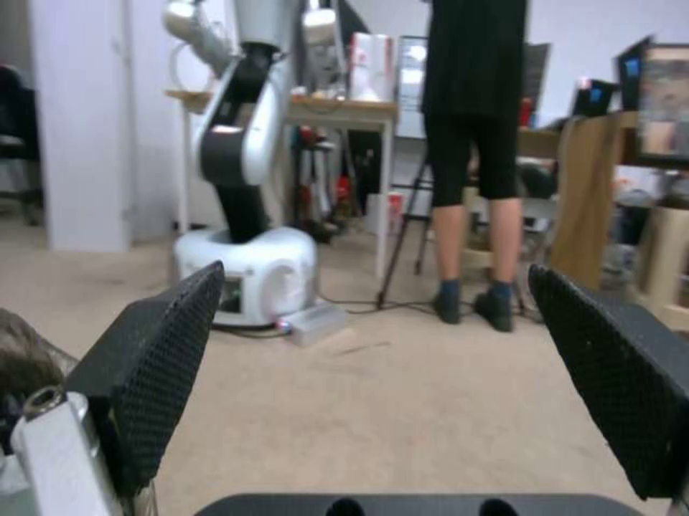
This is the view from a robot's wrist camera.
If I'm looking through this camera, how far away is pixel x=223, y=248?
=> 1.26 metres
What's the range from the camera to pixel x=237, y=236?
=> 1.41 metres
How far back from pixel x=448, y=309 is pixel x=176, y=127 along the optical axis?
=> 1.03 metres
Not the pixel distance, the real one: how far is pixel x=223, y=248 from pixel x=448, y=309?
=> 0.93 metres
